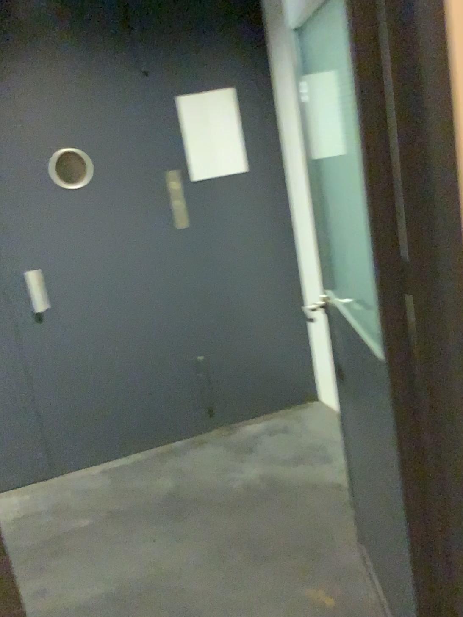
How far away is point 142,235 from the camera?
3532 mm

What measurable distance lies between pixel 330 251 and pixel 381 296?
233 centimetres

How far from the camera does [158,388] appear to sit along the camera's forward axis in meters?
3.73

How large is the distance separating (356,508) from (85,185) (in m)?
2.13

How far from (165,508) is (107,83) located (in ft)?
6.69

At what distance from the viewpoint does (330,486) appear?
9.97ft

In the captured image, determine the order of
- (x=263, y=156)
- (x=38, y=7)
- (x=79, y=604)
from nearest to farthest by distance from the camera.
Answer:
(x=79, y=604)
(x=38, y=7)
(x=263, y=156)

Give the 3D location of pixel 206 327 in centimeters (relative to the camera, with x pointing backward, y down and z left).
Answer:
(-374, 11, 14)

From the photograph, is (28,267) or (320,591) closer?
(320,591)

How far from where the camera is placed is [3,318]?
340 centimetres

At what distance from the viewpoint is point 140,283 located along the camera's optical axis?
3.58 metres

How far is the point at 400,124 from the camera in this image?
1.21 m

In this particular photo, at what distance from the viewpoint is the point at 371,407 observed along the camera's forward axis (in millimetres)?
1703

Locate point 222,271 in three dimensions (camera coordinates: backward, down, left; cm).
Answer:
(-370, -20, 5)

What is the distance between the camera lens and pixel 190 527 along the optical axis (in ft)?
9.47

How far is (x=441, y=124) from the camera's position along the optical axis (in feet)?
3.73

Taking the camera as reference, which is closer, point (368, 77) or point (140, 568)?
point (368, 77)

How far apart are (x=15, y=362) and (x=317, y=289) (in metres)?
1.64

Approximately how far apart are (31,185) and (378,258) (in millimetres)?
2355

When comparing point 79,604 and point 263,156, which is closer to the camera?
point 79,604

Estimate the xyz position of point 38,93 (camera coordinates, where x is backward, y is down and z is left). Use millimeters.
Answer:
(-3236, -1018, 912)

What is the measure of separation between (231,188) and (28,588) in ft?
6.98

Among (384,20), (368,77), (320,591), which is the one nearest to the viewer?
(384,20)
